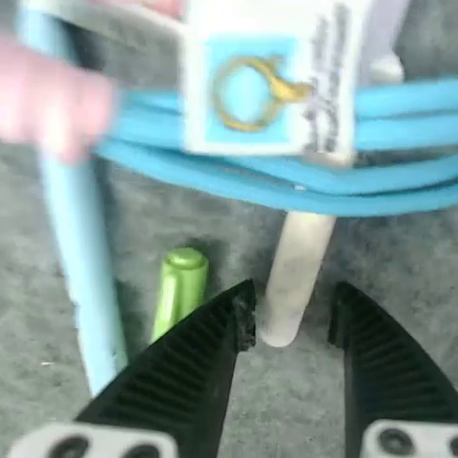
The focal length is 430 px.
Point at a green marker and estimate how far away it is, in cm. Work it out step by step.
Pixel: (175, 285)
Endpoints: (158, 292), (203, 297)
Span in pixels = √((203 - 158)² + (297 - 292)²) = 45 px
Physical span ≈ 1.2 cm
Distance from the camera = focal length × physical span / span in pixels = 430 × 1.2 / 45 = 11.5 cm
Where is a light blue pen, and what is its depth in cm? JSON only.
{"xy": [75, 258], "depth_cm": 11.6}
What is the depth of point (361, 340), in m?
0.103
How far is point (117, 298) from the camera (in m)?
0.126
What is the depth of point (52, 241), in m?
0.120
